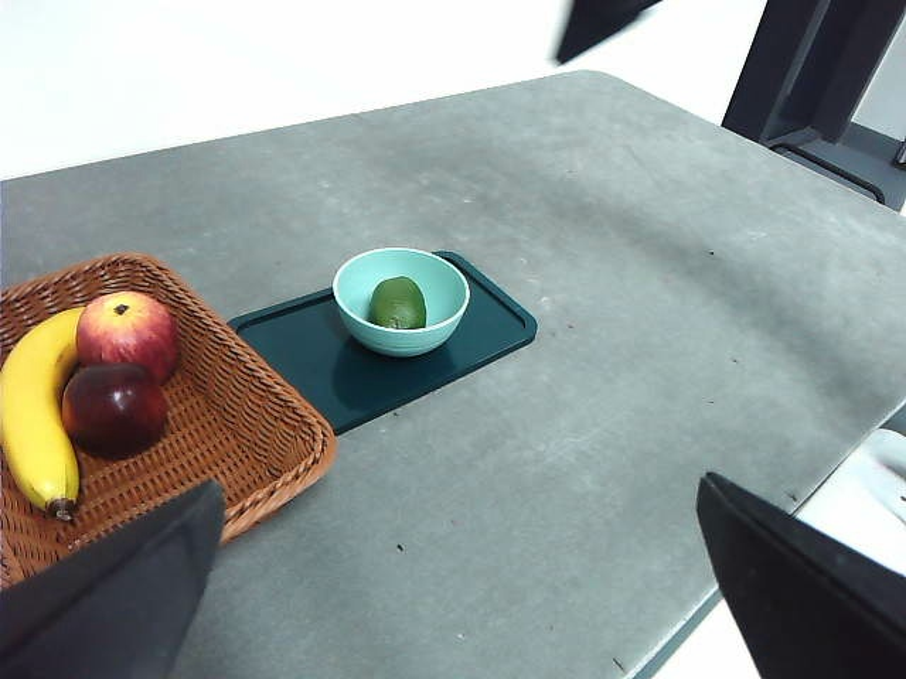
[INFO] the dull dark-green rounded avocado grip opening (cm): 5
[INFO] lens-to-yellow banana distance (cm): 43
[INFO] the dull dark-green rounded avocado depth estimate (cm): 57
